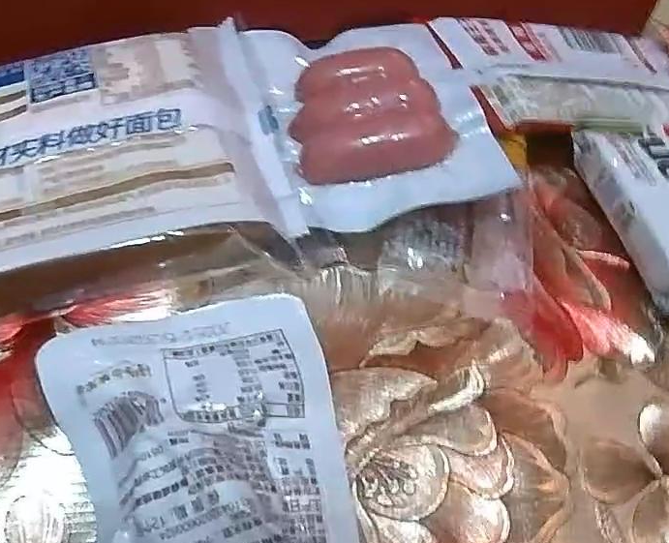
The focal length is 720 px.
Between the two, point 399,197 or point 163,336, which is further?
point 399,197

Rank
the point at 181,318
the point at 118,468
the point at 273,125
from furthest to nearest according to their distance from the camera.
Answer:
the point at 273,125 > the point at 181,318 > the point at 118,468

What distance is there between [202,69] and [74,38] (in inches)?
1.95

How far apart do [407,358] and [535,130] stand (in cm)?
10.0

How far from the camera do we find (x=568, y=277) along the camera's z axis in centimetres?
21.5

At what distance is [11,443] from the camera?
0.164m

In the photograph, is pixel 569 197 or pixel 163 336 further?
pixel 569 197

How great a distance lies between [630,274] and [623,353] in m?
0.031

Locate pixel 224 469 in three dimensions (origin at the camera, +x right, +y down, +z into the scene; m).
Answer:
(-0.023, 0.042, 0.150)

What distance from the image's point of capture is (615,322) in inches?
8.24

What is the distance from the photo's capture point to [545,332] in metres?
0.201

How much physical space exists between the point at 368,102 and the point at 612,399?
0.365ft

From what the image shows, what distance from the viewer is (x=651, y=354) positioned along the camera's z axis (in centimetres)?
20.7

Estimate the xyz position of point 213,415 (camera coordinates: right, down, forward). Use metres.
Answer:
(-0.027, 0.032, 0.158)

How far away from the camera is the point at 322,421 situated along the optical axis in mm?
163

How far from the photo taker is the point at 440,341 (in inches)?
7.63

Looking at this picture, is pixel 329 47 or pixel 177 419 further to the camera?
pixel 329 47

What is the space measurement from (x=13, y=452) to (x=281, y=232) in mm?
89

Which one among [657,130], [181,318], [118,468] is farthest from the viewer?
[657,130]

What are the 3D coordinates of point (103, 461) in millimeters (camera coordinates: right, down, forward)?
(-52, 42, 153)

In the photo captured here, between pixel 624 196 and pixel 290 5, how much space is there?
13.0 centimetres

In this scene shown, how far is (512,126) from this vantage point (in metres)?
0.234

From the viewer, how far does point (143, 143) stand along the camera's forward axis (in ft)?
0.634
